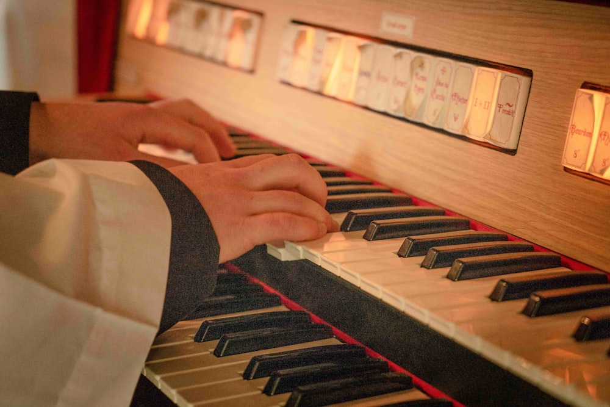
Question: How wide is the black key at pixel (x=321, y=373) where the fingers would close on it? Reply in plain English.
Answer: It measures about 1.2 cm.

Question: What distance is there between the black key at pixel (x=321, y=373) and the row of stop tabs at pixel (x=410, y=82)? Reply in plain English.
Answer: roughly 26.8 cm

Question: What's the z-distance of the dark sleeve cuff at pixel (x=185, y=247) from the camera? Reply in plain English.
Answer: About 62.2 cm.

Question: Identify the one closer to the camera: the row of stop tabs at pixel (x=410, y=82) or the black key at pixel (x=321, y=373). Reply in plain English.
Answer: Looks like the black key.

